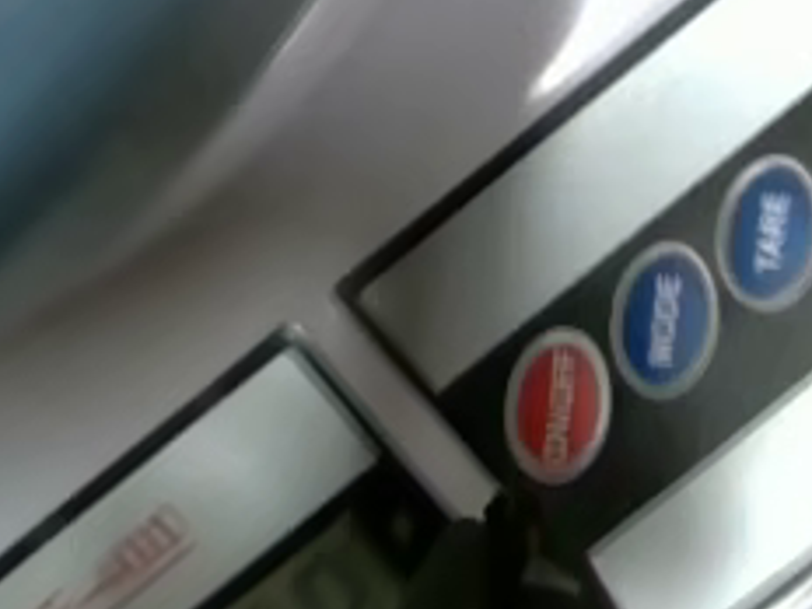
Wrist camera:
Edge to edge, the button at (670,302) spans 1 cm.
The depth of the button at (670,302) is 12 cm.
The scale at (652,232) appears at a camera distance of 12 cm.
